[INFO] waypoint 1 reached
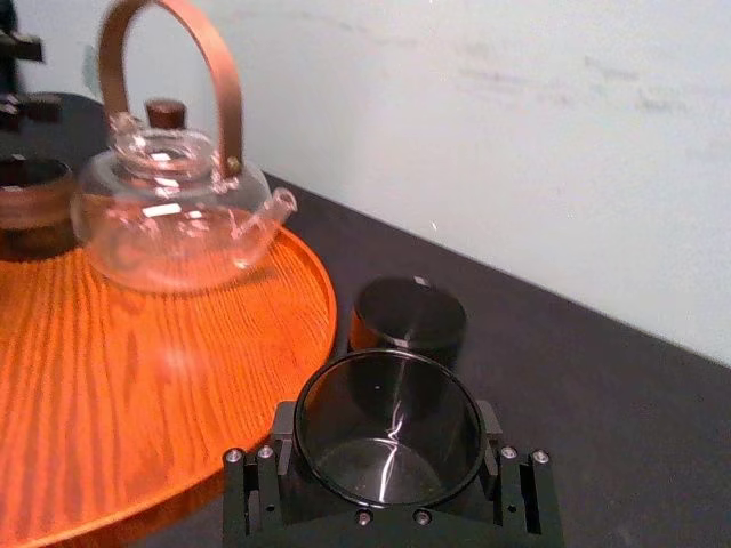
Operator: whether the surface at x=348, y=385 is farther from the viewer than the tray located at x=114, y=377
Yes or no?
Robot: no
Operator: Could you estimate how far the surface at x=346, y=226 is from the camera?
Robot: Along the camera's viewing axis, the surface at x=346, y=226 is 48.1 centimetres out.
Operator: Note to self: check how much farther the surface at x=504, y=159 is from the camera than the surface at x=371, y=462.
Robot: Subtracting the depth of the surface at x=371, y=462 from that of the surface at x=504, y=159 gives 21.5 centimetres.
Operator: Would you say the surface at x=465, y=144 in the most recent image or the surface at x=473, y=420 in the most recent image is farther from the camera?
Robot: Between the surface at x=465, y=144 in the most recent image and the surface at x=473, y=420 in the most recent image, the one lying at greater depth is the surface at x=465, y=144 in the most recent image.
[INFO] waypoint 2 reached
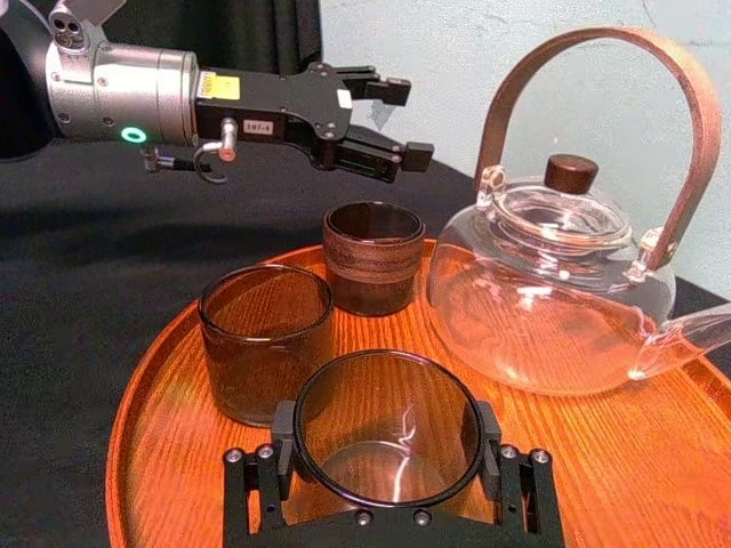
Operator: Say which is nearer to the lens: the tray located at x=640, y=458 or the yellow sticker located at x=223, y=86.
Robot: Between the tray located at x=640, y=458 and the yellow sticker located at x=223, y=86, the lens is nearest to the tray.
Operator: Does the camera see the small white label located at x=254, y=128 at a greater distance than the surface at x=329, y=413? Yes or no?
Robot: yes
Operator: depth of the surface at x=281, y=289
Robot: Relative to the camera, the surface at x=281, y=289 sits at a depth of 26.2 centimetres.
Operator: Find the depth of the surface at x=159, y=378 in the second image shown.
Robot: The surface at x=159, y=378 in the second image shown appears at a camera distance of 25.0 centimetres.
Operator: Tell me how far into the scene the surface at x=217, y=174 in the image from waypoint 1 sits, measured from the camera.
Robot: Judging by eye, the surface at x=217, y=174 in the image from waypoint 1 is 30.6 centimetres from the camera.
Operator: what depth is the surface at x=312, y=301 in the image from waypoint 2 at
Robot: Relative to the camera, the surface at x=312, y=301 in the image from waypoint 2 sits at a depth of 25.7 centimetres.
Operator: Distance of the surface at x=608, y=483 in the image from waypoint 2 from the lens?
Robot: The surface at x=608, y=483 in the image from waypoint 2 lies at roughly 21.6 centimetres from the camera.
